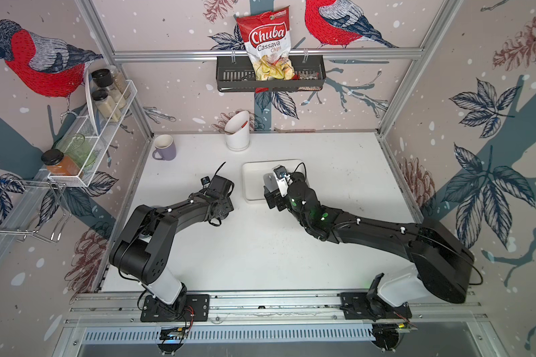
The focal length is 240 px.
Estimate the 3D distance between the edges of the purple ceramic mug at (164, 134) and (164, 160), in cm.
11.5
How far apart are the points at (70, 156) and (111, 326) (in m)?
0.513
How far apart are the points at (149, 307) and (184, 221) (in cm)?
39.0
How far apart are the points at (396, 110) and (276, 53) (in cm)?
67.5
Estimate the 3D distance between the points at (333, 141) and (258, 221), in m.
0.552
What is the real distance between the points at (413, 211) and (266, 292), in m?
0.668
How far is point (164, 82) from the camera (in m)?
1.064
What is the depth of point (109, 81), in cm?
81.0
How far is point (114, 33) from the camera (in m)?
0.898
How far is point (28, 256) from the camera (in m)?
0.623
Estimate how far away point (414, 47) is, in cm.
94.4
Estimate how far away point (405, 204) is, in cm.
98.0
